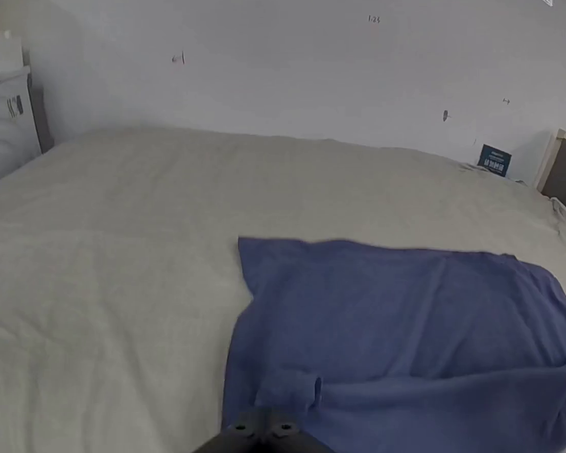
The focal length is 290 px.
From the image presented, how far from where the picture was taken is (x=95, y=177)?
1.876 feet

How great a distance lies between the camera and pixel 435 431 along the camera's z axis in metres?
0.193

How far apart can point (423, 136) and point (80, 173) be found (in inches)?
44.75

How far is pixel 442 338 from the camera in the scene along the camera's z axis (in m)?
0.298

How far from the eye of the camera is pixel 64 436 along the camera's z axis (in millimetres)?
154

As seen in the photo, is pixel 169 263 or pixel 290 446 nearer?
pixel 290 446

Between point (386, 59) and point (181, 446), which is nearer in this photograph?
point (181, 446)

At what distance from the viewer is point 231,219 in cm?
46.1

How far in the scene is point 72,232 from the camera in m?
0.388

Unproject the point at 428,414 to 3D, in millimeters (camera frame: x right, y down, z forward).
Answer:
(140, 166, 208)

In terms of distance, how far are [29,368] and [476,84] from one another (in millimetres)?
1430

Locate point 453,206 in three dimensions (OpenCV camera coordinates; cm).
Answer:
(41.7, -6.5, 64.0)

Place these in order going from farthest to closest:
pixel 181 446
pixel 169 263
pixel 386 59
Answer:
1. pixel 386 59
2. pixel 169 263
3. pixel 181 446

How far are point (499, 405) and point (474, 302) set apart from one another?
0.583 ft

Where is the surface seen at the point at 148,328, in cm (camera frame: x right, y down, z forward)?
(-14.2, 10.4, 27.0)

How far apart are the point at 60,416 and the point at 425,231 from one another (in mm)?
606

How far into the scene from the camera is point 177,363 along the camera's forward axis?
0.793 feet

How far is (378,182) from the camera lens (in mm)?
683

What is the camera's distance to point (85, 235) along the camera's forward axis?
387mm

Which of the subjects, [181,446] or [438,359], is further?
[438,359]

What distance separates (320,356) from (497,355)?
0.246 meters

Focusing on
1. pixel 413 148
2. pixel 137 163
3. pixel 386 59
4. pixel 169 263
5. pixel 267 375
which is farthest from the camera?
pixel 413 148

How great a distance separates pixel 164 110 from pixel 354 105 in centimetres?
68.8
